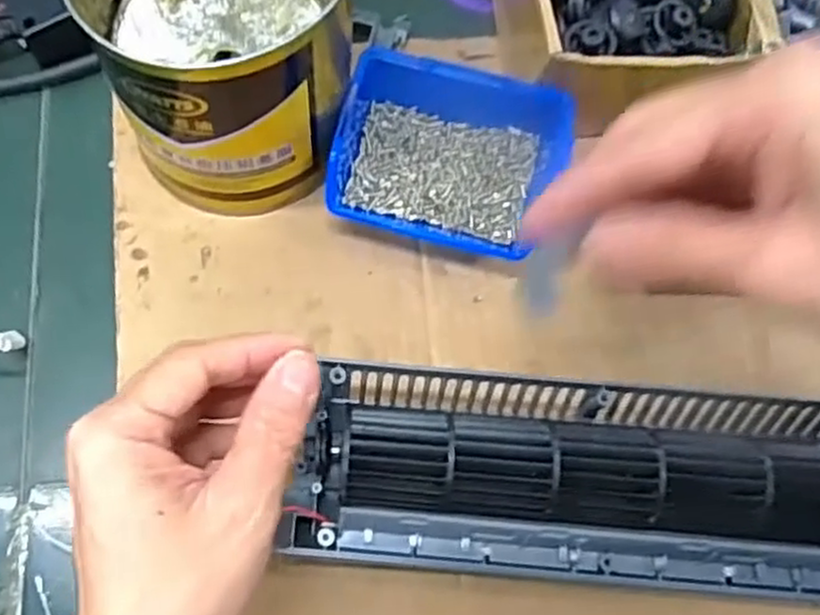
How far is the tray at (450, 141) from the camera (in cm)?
37.9
